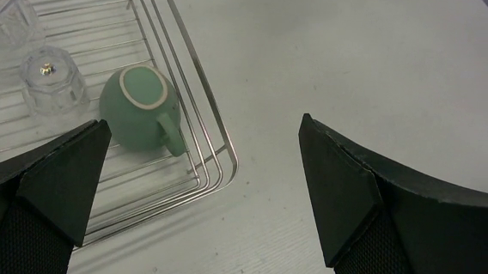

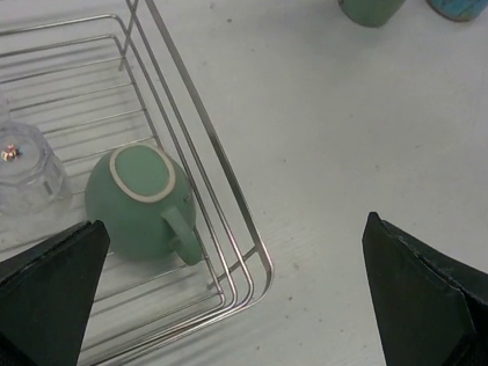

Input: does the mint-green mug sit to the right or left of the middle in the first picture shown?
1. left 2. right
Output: 1.
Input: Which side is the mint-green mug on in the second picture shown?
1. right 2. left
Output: 2.
